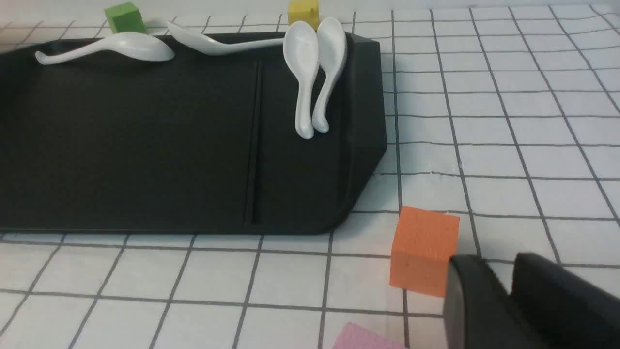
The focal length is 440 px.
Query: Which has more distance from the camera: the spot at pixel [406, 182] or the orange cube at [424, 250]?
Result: spot at pixel [406, 182]
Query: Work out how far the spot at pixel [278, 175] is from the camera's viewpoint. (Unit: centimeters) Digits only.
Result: 32.8
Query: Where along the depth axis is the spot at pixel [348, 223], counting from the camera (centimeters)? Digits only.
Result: 29.3
